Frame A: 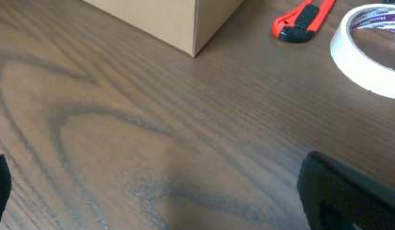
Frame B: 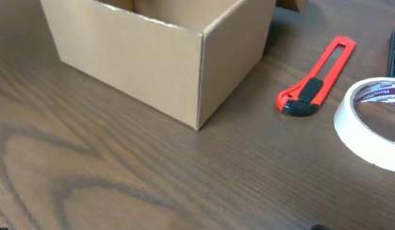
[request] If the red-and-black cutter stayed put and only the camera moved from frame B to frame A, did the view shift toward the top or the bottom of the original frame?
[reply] the bottom
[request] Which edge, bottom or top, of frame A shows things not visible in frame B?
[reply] bottom
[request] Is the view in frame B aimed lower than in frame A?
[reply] no
